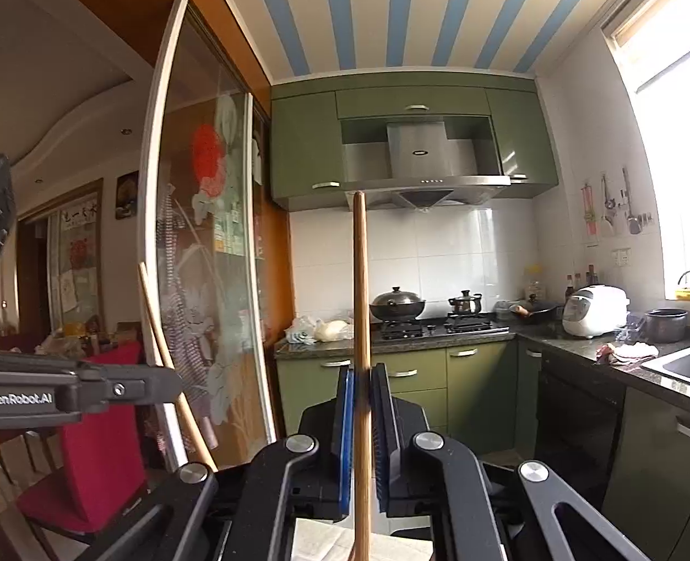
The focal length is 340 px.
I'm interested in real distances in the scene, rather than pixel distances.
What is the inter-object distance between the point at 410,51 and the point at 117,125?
2.219 m

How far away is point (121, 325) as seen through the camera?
241.6 cm

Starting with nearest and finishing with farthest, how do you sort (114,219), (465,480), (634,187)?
(465,480)
(634,187)
(114,219)

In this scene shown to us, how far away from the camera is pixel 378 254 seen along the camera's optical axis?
87.73 inches

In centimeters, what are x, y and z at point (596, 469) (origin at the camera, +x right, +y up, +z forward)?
(87.2, -64.8, 79.8)

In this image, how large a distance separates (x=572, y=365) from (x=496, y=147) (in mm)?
1345

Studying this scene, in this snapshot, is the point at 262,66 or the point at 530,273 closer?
the point at 262,66

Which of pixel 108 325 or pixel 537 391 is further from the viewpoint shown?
pixel 108 325

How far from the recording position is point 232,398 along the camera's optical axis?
1.211 metres

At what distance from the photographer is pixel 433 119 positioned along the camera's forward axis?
1.869m

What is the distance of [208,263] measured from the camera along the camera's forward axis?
3.763 feet

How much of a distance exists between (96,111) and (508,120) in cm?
285.7

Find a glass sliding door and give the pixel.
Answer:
(206, 290)

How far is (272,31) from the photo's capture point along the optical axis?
1378 mm

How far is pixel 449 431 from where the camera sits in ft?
5.389

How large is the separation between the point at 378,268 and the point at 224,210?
46.40 inches

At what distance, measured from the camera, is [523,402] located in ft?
4.912

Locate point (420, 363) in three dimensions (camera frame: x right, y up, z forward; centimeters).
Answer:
(38.3, -42.0, 165.2)
